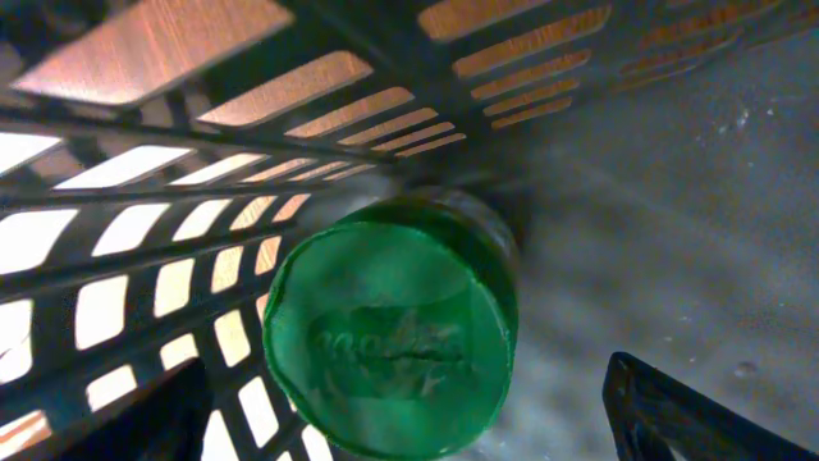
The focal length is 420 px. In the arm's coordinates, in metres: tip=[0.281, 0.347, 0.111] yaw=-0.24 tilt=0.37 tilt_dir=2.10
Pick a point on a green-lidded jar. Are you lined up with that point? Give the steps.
Green-lidded jar: pixel (390, 315)
Going straight down, the gripper lands at: (415, 361)
Error right in the picture ≈ -0.007 m
Error up in the picture ≈ 0.011 m
Picture right, in the arm's axes = (cos(yaw), sin(yaw)) = (cos(-0.24), sin(-0.24)) = (0.971, -0.238)
Picture up, in the arm's axes = (-sin(yaw), cos(yaw)) = (0.238, 0.971)
Move = error right × picture right + error up × picture up = -0.007 × (0.971, -0.238) + 0.011 × (0.238, 0.971) = (-0.004, 0.012) m
New position = tip + move = (0.281, 0.347) + (-0.004, 0.012) = (0.277, 0.359) m
Length of the move = √((-0.004)² + 0.012²) = 0.013 m
Lined up (within 0.02 m)? 0.013 < 0.02, so yes
